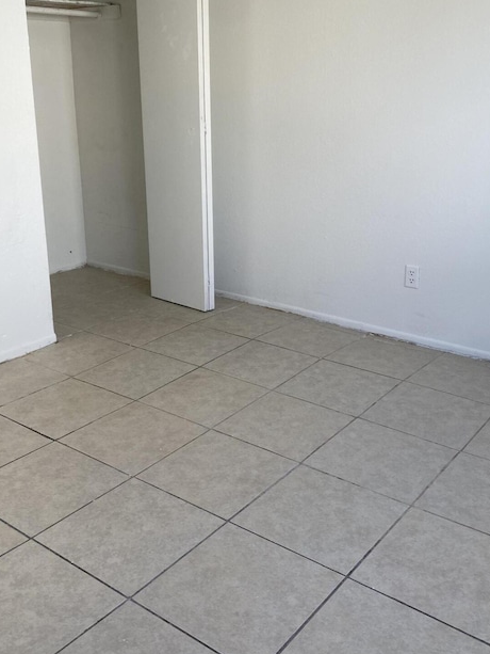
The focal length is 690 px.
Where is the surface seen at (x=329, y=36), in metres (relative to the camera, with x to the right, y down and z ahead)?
(0.42, -1.43, 3.30)

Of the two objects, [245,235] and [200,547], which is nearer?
[200,547]

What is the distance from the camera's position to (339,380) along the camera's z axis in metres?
3.03

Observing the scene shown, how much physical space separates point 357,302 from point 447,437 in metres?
1.19

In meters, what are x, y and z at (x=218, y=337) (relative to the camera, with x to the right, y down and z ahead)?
(-0.13, 0.05, 3.54)

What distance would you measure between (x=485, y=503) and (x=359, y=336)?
57.7 inches

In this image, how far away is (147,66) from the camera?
371 cm

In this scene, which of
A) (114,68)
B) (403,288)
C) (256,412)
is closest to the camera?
(256,412)

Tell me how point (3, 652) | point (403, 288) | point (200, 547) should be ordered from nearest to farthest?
point (3, 652) < point (200, 547) < point (403, 288)

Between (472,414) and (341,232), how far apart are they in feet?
4.08

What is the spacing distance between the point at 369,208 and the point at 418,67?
0.71 metres

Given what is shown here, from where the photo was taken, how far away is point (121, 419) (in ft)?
8.90

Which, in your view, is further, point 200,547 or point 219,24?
point 219,24

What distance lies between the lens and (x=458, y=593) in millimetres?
1807

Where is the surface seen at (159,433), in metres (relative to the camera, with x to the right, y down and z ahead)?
(-0.32, 0.40, 2.60)

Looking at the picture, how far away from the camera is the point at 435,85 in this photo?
3035 millimetres

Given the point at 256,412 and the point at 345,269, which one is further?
the point at 345,269

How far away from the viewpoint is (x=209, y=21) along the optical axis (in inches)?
145

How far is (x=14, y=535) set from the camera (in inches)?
80.7

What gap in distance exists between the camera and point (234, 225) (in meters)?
4.01

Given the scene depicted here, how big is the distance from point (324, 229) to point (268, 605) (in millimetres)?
2238

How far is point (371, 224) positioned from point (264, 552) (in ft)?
6.40

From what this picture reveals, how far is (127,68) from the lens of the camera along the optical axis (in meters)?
4.23
